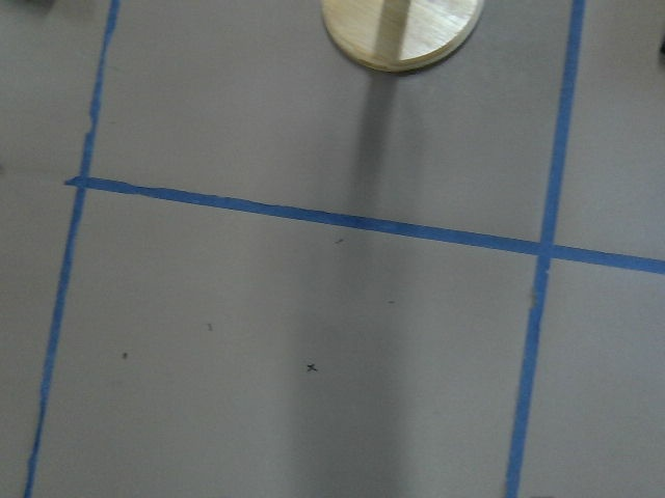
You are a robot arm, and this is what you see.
**Question:** Depth order question: does the spot at pixel (175, 84) come after the spot at pixel (631, 245) going away from the camera? (yes/no)
**Answer:** yes

**Question:** I'd like the distance from the camera to the spot at pixel (633, 121). Reply in plain English.
**Answer:** The spot at pixel (633, 121) is at a depth of 36.8 cm.

**Question:** Distance of the spot at pixel (369, 52) from the lens? Reply in plain English.
**Answer:** The camera's distance to the spot at pixel (369, 52) comes out to 39.8 cm.

**Question:** Is the spot at pixel (435, 376) less than 50 cm from the camera? (yes/no)
**Answer:** yes

**Question:** Say the depth of the spot at pixel (317, 277). Reply in plain English.
**Answer:** Seen from the camera, the spot at pixel (317, 277) lies at a depth of 40.0 cm.

**Question:** Is the spot at pixel (321, 338) in excess of 23 cm from the lens? (yes/no)
**Answer:** yes

